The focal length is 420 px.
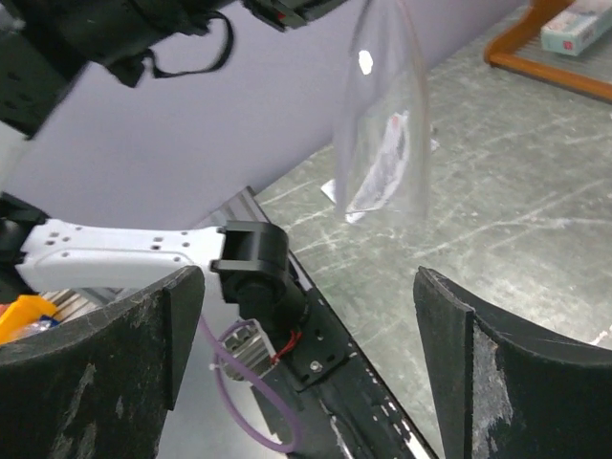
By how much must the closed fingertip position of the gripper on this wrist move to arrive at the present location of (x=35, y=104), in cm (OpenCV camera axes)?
(-17.7, -9.9, 12.6)

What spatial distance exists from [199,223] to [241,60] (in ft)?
0.932

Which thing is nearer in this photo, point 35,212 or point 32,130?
point 32,130

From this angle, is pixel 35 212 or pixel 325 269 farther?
pixel 325 269

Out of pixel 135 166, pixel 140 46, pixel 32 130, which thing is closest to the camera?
pixel 140 46

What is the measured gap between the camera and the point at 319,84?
69.4 centimetres

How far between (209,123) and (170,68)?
0.098 meters

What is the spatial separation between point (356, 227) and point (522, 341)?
0.503 meters

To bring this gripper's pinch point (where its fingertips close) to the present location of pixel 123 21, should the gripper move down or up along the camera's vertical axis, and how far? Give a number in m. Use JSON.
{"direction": "up", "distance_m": 0.137}

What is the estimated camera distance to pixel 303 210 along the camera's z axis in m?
0.649

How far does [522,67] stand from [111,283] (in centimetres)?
63.5

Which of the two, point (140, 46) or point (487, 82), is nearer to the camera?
point (140, 46)

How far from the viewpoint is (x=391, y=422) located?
395 millimetres

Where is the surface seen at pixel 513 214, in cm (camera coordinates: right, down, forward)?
(24.7, -1.8, 48.0)

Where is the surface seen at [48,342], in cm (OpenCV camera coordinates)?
(-5.0, 2.2, 8.3)

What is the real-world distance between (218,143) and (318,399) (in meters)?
0.428

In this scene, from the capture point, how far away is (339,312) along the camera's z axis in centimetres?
50.2

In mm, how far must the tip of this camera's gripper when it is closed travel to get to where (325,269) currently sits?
409

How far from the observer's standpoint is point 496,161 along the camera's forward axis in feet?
1.779

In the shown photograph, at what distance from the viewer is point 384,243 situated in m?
0.539

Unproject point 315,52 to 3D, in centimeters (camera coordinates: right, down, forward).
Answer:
(1.5, -28.4, 66.1)

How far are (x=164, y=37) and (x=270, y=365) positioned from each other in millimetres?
368

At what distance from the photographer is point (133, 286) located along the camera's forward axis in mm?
440

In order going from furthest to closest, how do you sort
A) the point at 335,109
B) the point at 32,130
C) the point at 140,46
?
the point at 335,109 > the point at 32,130 > the point at 140,46

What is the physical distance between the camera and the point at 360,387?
43.0 cm

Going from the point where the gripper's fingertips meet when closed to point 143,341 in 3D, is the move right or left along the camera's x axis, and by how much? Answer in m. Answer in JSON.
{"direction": "left", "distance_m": 0.041}

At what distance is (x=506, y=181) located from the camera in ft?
1.694
